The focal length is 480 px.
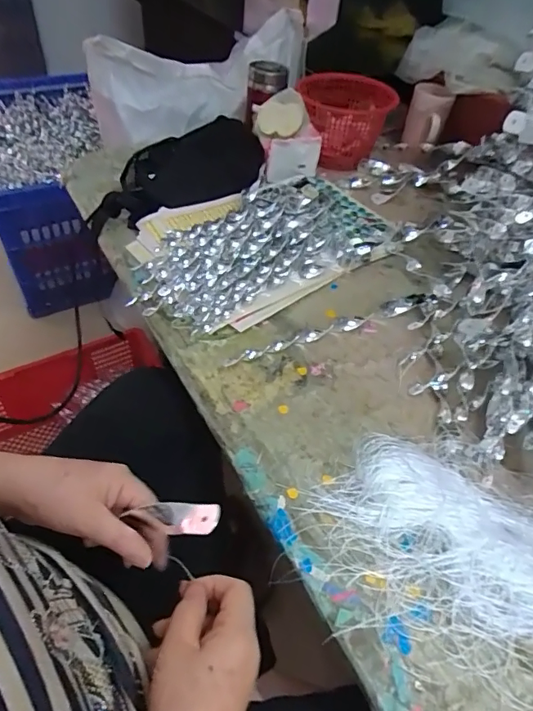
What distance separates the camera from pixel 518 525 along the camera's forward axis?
1.488ft

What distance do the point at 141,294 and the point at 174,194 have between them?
0.760 feet

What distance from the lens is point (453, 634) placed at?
1.274 feet

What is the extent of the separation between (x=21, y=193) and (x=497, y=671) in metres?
1.434

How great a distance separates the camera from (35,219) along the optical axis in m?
1.323

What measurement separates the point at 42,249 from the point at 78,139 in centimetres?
41.5

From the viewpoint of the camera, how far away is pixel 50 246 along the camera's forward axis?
53.32 inches

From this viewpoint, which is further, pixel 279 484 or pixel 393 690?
pixel 279 484

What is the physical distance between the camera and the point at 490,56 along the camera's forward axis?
3.029 feet

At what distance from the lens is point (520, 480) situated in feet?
1.615

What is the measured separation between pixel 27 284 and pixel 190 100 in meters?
0.840

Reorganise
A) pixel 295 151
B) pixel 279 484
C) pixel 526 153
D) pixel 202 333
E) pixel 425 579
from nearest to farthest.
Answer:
pixel 425 579
pixel 279 484
pixel 202 333
pixel 526 153
pixel 295 151

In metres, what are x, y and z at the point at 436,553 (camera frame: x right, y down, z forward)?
(0.151, 0.175, 0.428)

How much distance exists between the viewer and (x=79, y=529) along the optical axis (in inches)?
13.98

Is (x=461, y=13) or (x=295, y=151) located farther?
(x=461, y=13)

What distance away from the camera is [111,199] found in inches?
28.20

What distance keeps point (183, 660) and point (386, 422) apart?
0.326m

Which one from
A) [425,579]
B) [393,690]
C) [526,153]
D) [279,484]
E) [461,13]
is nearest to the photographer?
[393,690]

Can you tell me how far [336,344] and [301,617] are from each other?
0.314m

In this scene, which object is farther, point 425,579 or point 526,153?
point 526,153

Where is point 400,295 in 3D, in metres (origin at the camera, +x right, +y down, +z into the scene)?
(0.185, -0.083, 0.670)

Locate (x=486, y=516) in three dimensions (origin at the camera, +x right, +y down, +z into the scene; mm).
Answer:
(206, 151, 454)

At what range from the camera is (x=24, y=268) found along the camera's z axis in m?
1.415
